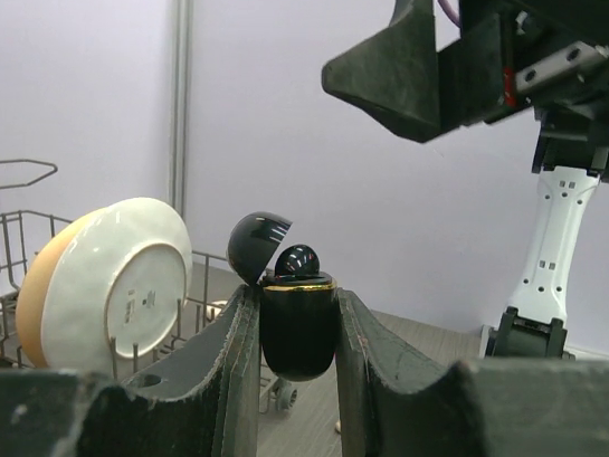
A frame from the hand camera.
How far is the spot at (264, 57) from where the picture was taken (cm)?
approximately 90.1 centimetres
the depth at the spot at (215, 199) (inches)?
approximately 39.9 inches
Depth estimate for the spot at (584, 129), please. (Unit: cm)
approximately 32.5 centimetres
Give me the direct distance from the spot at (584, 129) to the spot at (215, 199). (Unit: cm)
approximately 80.3 centimetres
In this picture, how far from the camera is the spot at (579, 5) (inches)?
approximately 6.0 inches
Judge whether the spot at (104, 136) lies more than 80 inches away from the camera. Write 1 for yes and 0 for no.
0
